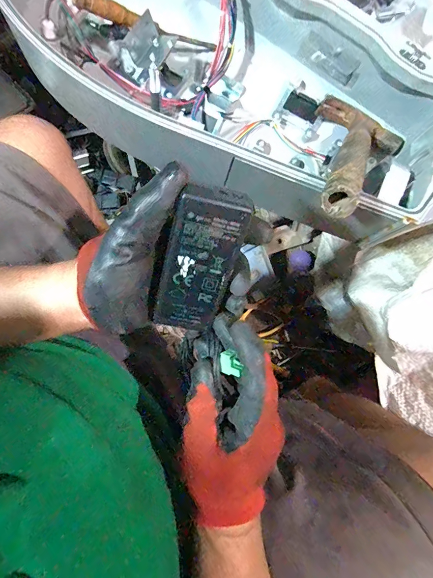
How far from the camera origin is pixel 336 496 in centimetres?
32.2

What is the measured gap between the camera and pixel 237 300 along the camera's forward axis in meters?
0.26

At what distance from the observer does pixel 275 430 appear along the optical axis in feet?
0.82

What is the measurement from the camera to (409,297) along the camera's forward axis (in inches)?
16.84

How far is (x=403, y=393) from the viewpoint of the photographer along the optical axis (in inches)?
20.61

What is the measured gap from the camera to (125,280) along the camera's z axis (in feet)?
0.77

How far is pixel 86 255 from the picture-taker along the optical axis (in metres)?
0.23

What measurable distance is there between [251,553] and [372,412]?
252 mm

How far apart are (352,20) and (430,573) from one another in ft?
1.92

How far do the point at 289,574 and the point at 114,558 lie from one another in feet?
0.50

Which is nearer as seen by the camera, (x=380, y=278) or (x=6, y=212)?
(x=6, y=212)

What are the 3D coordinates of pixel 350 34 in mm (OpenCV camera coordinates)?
(172, -332, 408)

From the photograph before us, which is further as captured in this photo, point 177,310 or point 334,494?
point 334,494

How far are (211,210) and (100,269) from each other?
3.47 inches

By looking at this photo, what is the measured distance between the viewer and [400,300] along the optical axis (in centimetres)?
43.5

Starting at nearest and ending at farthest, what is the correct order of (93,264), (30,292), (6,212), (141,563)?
(93,264) < (30,292) < (141,563) < (6,212)

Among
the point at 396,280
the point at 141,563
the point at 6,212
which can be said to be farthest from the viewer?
the point at 396,280

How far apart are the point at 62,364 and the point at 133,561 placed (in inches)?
7.16

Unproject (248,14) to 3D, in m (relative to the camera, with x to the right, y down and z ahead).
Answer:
(0.047, -0.413, 0.465)

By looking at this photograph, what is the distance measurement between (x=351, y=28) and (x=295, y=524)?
0.56 meters

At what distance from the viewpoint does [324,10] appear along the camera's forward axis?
0.40 meters

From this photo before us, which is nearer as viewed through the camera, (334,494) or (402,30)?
(334,494)

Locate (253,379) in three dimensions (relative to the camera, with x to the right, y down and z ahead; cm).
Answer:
(2.5, 6.2, 23.6)
